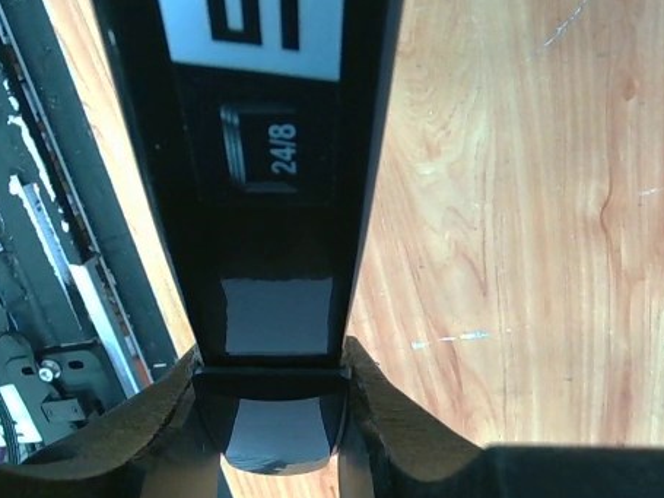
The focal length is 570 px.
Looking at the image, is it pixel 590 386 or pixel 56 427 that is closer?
pixel 590 386

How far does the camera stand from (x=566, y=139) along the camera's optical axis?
0.904ft

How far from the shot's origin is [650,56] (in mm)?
258

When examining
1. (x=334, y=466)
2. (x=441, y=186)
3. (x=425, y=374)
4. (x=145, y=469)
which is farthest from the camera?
(x=334, y=466)

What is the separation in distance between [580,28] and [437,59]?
0.062 m

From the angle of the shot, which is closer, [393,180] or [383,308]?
[393,180]

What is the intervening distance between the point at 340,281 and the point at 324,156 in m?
0.026

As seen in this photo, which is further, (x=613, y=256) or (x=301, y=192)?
(x=613, y=256)

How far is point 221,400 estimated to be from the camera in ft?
0.369

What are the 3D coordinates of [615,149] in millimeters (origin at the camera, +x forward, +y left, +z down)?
(275, -134, -47)

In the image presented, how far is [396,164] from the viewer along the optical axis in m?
0.288

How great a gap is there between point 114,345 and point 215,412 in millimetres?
281

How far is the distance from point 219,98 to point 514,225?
25.6 centimetres

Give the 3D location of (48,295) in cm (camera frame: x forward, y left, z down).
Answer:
(34.2, 17.5, 2.9)

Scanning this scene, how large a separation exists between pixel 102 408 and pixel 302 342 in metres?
0.312

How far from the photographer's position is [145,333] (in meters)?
0.367

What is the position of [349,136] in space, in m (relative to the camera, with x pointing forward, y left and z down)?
(0.066, -0.002, -0.013)

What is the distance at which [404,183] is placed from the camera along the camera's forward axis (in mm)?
292

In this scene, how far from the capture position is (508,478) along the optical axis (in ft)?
0.107

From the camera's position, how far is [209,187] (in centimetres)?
7.2

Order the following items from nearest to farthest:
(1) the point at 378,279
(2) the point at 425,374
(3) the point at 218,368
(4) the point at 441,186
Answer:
(3) the point at 218,368, (4) the point at 441,186, (1) the point at 378,279, (2) the point at 425,374

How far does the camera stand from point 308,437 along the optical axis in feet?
0.412

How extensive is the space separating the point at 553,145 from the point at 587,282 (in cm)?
7.8
